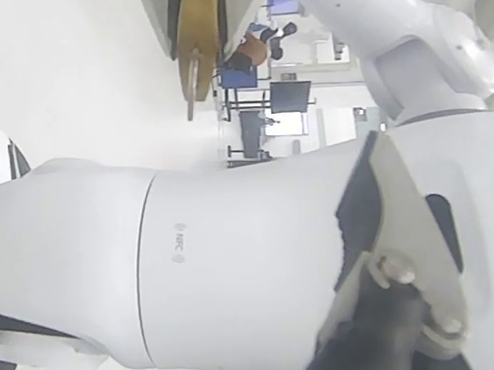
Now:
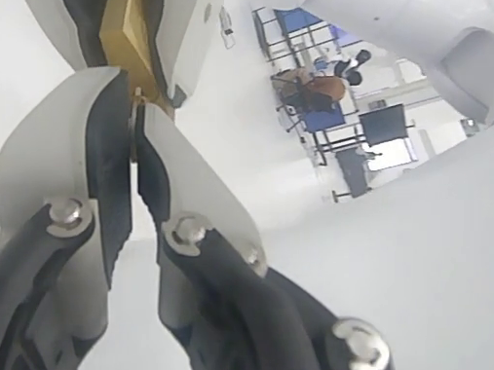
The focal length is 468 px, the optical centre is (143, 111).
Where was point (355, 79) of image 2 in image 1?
[276, 48]
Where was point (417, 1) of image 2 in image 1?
out of view
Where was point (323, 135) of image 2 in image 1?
[234, 93]
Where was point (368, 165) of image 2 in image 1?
[266, 129]
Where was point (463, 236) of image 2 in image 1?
hidden
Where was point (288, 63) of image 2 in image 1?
hidden
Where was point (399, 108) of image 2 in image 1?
[307, 84]
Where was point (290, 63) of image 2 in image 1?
hidden
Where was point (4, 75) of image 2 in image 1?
out of view
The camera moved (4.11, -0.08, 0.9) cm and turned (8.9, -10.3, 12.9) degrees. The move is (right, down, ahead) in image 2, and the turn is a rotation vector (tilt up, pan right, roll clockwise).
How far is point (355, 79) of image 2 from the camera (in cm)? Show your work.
Match in image 1: (276, 48)
Lens distortion: small
Without the rotation = (276, 48) rotated by (-8.9, 10.3, -12.9) degrees = (359, 80)
Shift in x = 359 - 355 = 4 px, too small to triangulate
Depth ~ 533.0 cm
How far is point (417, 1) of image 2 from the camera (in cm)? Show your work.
Match in image 1: out of view, so can't triangulate
Depth ~ 46.7 cm
